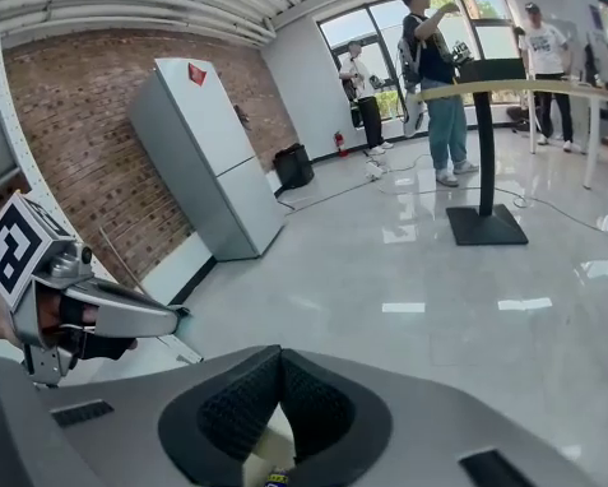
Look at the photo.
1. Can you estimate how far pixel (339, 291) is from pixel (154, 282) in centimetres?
129.5
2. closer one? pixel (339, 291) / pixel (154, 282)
pixel (339, 291)
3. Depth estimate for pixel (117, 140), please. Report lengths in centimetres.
94.0
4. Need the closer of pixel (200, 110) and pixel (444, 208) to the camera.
pixel (200, 110)
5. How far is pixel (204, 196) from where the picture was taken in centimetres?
120.9
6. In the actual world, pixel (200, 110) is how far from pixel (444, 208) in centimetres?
166.8
